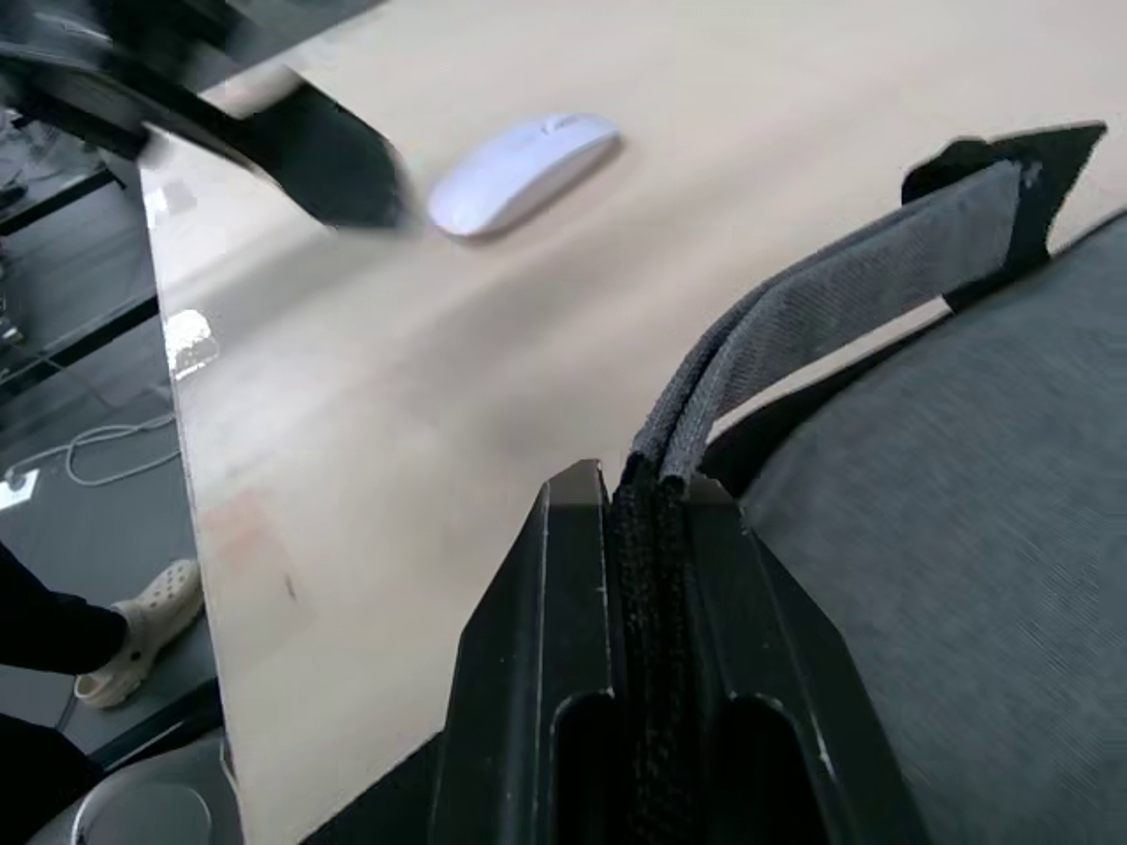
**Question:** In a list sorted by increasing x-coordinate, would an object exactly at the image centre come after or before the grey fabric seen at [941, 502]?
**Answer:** before

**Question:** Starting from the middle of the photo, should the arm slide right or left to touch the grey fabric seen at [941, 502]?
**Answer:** right

